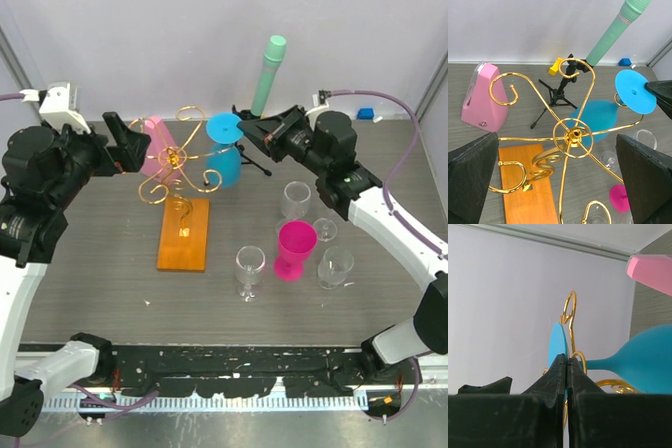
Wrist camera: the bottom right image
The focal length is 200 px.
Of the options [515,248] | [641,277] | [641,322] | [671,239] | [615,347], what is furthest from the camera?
[615,347]

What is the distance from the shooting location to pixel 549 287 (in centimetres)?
76.3

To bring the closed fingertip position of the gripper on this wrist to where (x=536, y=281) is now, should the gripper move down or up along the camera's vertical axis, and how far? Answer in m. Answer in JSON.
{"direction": "up", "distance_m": 0.220}

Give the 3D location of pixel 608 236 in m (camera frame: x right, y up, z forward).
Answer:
(0.172, 0.350, 0.698)

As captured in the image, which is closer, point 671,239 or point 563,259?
point 671,239

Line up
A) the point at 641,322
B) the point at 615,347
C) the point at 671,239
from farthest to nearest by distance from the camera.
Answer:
the point at 615,347
the point at 641,322
the point at 671,239

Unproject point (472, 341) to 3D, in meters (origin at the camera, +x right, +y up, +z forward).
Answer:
(-0.303, -0.019, 0.718)

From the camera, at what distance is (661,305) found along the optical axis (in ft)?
1.90

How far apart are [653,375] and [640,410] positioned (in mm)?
125

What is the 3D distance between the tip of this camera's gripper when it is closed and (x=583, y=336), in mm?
651

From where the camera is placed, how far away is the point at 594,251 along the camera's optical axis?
2.546 ft

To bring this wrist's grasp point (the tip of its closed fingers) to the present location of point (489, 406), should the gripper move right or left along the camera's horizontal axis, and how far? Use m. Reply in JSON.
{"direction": "left", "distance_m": 0.017}

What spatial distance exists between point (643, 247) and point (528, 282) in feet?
1.46

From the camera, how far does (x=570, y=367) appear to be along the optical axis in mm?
115

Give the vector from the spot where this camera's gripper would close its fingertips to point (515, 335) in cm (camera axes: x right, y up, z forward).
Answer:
(-16.8, 1.8, 59.5)

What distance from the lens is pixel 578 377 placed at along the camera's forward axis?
0.10 meters

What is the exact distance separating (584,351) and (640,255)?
1.562 ft

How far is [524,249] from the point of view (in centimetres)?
74.1

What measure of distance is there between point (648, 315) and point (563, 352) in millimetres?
571

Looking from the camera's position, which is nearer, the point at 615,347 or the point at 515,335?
the point at 515,335

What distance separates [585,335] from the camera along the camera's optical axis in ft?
2.62

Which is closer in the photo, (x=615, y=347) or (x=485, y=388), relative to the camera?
(x=485, y=388)

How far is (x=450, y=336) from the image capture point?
27.68 inches

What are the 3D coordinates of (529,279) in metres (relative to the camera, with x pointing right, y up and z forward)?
(-0.113, 0.206, 0.748)

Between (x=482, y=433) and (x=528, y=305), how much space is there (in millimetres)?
738

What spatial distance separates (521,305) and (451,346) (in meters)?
0.28

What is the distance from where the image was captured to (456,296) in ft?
2.31
